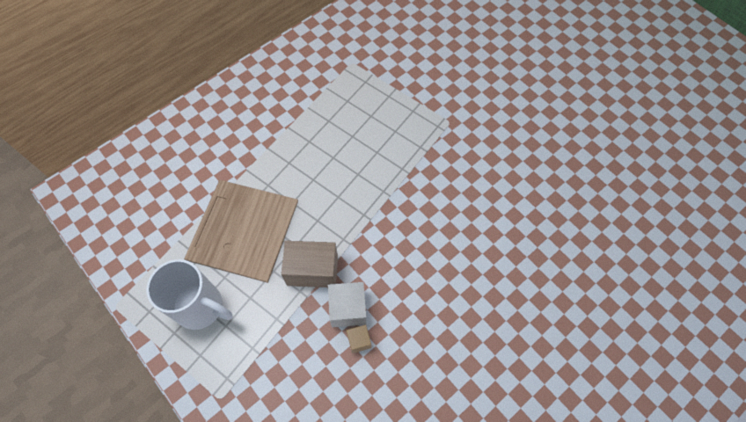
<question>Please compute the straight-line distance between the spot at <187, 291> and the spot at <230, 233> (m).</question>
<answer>0.109 m.</answer>
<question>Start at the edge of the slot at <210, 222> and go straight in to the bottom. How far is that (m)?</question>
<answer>0.004 m.</answer>
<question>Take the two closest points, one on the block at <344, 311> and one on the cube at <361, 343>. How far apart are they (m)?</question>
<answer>0.006 m.</answer>
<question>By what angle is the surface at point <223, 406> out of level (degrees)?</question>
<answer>0°.</answer>
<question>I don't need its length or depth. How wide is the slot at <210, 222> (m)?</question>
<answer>0.016 m.</answer>
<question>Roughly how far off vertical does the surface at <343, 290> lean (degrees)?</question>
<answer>90°.</answer>
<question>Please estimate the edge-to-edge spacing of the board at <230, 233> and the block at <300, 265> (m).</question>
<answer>0.017 m.</answer>
